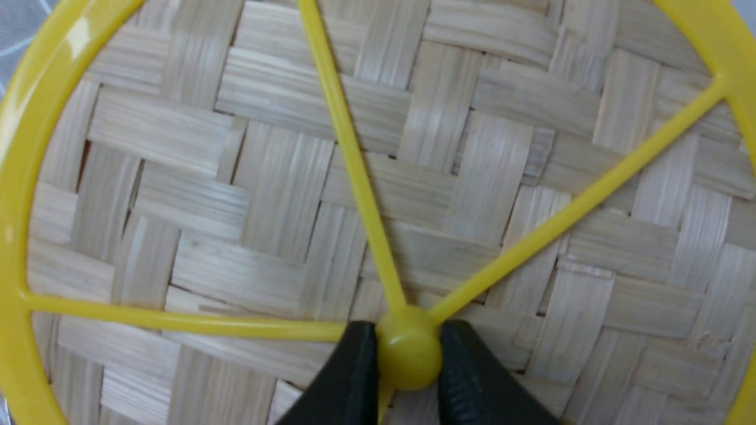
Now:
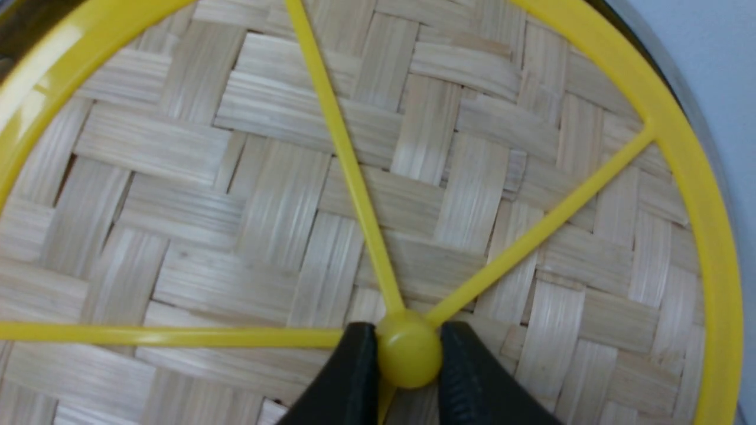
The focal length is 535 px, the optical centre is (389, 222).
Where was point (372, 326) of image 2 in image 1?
on the gripper
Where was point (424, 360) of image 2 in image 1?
moved
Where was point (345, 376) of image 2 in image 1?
on the gripper
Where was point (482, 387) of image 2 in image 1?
on the gripper
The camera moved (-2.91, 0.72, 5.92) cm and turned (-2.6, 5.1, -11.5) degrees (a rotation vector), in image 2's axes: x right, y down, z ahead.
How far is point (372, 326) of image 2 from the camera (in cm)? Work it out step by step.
Same point in image 1: it moves with the camera, so can't triangulate
Depth ≈ 11.0 cm
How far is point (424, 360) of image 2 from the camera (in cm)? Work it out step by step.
Same point in image 1: it moved, so can't triangulate
Depth ≈ 10.6 cm
